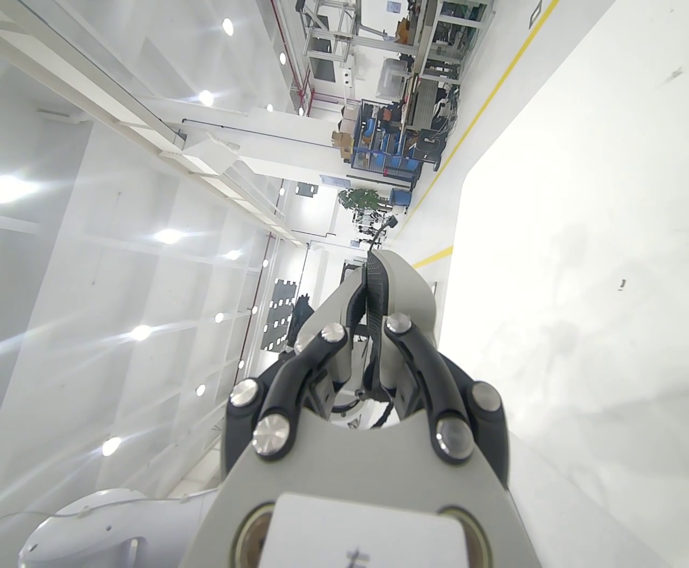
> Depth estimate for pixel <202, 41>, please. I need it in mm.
4537 mm
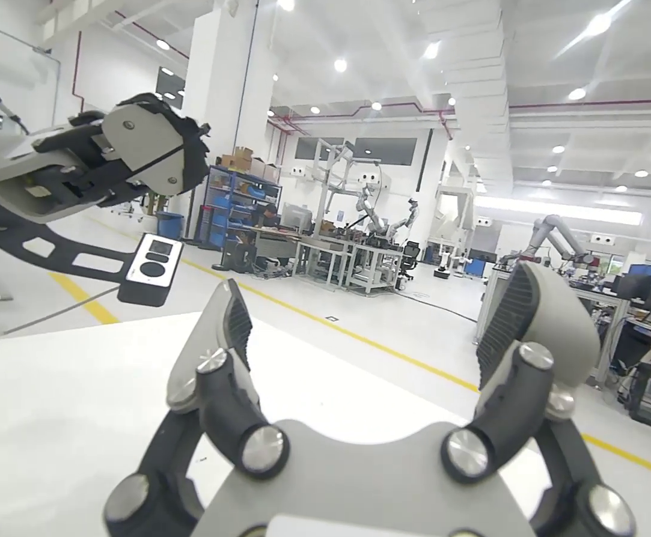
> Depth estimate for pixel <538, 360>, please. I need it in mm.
64 mm
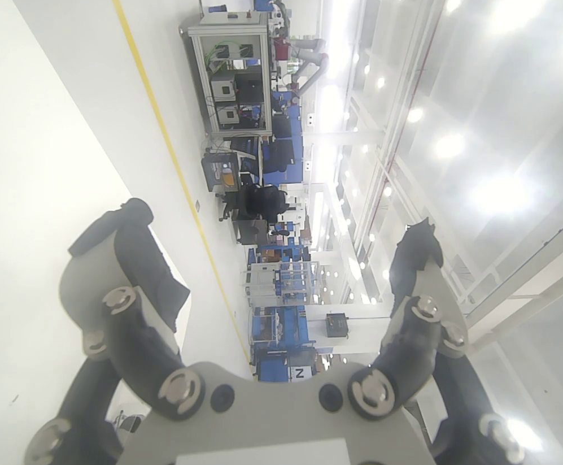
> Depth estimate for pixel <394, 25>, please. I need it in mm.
4962 mm
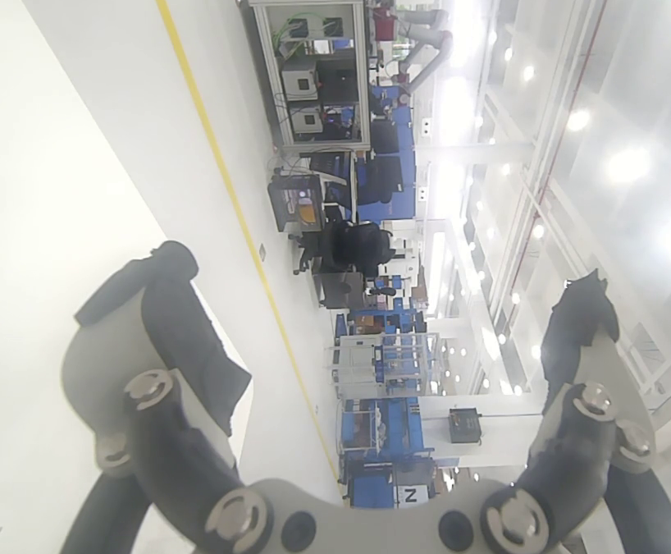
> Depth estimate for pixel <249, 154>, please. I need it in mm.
2851 mm
